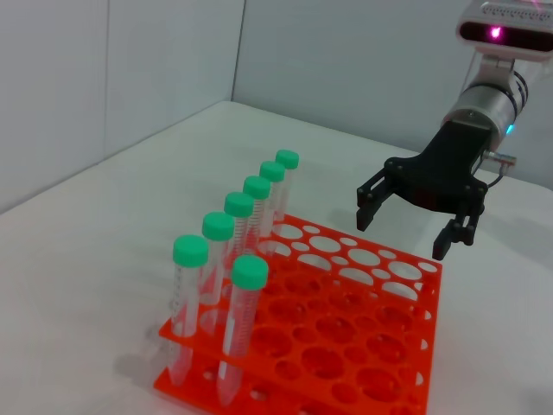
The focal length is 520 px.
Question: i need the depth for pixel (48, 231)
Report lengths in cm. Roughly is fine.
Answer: 50 cm

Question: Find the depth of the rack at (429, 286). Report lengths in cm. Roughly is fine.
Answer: 44 cm

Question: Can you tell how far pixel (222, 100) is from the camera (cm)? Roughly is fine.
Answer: 94 cm

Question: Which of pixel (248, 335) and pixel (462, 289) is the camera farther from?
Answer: pixel (462, 289)

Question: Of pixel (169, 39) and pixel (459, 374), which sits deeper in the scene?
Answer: pixel (169, 39)

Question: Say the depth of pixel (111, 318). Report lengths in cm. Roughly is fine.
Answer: 41 cm

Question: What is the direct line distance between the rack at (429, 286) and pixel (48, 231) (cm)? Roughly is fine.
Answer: 35 cm

